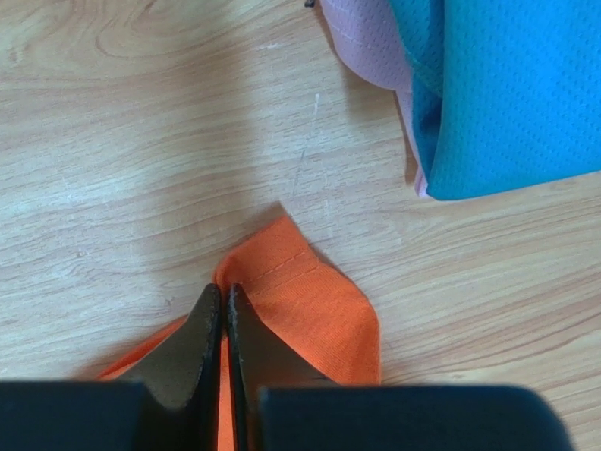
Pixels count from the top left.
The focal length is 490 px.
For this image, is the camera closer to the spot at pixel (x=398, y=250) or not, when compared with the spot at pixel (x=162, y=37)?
no
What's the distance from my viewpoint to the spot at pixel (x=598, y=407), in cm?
19.7 centimeters
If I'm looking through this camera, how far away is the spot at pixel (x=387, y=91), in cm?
13.6 centimeters
